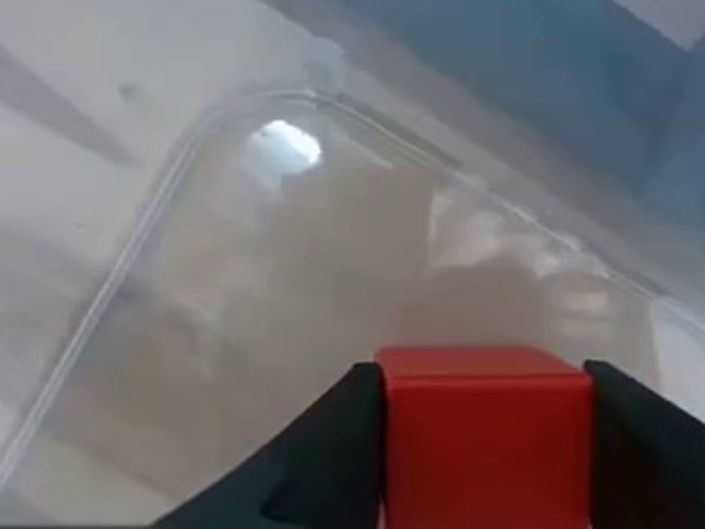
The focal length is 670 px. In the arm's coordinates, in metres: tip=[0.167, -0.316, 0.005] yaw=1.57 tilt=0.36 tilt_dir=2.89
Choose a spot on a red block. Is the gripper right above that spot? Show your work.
Red block: at (488, 408)
Spot straight below the gripper: (473, 394)
Error right in the image ≈ 0.000 m
Error up in the image ≈ 0.001 m
Image right, in the arm's axes = (cos(yaw), sin(yaw)) = (cos(1.57), sin(1.57)) = (0.001, 1.000)
Image up, in the arm's axes = (-sin(yaw), cos(yaw)) = (-1.000, 0.001)
Move = error right × image right + error up × image up = 0.000 × (0.001, 1.000) + 0.001 × (-1.000, 0.001) = (-0.001, 0.000) m
New position = tip + move = (0.167, -0.316) + (-0.001, 0.000) = (0.166, -0.316) m
Distance to move = √((-0.001)² + 0.000²) = 0.001 m
Lined up (within 0.02 m)? 0.001 < 0.02, so yes
